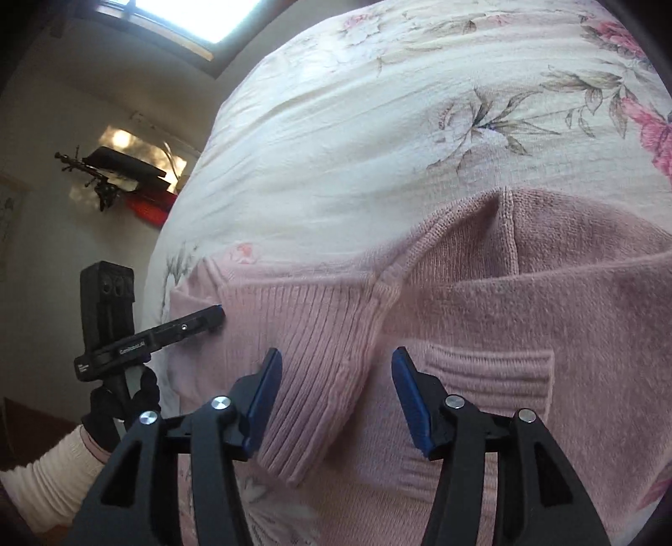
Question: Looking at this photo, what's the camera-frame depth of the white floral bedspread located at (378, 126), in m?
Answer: 0.218 m

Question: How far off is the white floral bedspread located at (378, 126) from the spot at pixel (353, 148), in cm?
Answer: 3.5 cm

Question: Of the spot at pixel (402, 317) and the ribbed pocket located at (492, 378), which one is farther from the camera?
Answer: The spot at pixel (402, 317)

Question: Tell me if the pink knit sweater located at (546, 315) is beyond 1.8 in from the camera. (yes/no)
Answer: Yes

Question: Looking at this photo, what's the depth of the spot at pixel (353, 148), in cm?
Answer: 23.2 cm

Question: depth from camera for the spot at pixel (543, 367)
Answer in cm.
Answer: 8.9 cm

